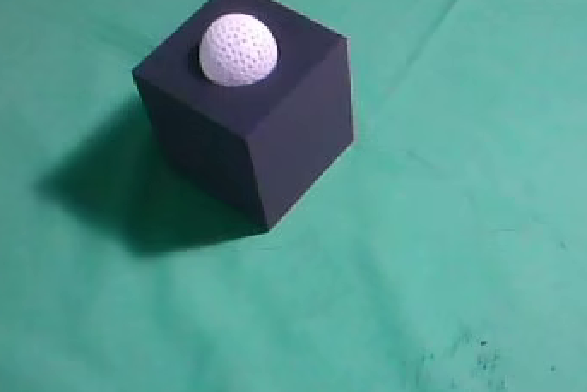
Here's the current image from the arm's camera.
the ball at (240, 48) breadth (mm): 39
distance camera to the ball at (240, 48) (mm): 413
